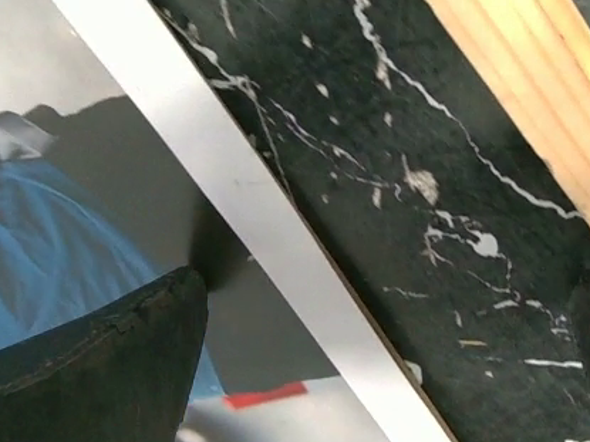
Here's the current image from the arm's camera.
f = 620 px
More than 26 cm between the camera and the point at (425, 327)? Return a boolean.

false

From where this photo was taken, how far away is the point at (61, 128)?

approx. 14.0 cm

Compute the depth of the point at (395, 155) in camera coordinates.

approx. 13.2 cm

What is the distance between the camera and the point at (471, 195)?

approx. 13.4 cm

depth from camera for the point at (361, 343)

approx. 15.9 cm

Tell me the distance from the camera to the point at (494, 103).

approx. 12.2 cm

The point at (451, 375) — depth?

approx. 16.5 cm

